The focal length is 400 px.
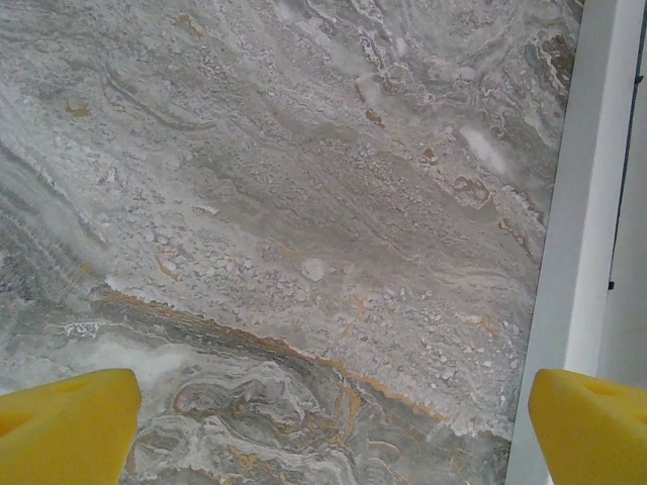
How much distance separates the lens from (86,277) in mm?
157

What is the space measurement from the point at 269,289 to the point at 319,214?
41 mm

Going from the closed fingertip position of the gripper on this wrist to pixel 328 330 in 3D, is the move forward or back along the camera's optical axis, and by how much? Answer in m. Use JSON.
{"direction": "forward", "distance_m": 0.086}

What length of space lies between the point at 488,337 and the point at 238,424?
126 millimetres

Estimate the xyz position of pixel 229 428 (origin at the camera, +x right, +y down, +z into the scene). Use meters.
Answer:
(-0.041, 0.077, 0.163)

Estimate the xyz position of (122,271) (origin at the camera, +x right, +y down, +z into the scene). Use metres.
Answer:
(-0.084, 0.012, 0.161)

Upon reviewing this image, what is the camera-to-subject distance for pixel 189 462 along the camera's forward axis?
0.157 m

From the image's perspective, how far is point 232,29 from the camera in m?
0.187

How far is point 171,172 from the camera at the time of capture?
171mm

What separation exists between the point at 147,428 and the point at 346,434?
0.082 m

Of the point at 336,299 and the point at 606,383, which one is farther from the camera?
the point at 336,299

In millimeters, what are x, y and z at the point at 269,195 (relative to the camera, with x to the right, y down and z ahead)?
(-27, -22, 180)

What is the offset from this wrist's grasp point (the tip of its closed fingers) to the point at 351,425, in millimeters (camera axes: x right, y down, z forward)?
(9, 46, 82)

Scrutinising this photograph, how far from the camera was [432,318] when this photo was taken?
7.55 inches

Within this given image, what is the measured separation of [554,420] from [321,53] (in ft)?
0.597

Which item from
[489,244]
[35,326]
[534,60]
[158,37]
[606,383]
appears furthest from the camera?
[534,60]

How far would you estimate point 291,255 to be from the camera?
7.05 inches

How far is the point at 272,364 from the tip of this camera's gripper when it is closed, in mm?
83

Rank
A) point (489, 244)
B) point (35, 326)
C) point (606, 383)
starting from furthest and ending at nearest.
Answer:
1. point (489, 244)
2. point (35, 326)
3. point (606, 383)

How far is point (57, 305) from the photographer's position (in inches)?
6.04

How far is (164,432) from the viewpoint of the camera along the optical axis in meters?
0.157

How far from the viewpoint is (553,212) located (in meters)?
0.215

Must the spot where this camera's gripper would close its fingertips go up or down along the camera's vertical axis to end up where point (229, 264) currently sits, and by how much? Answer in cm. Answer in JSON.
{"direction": "up", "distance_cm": 2.6}

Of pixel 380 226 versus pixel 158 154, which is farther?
pixel 380 226

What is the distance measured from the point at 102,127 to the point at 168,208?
44 mm

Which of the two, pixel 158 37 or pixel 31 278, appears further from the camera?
pixel 158 37

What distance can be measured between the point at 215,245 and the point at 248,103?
0.223 ft
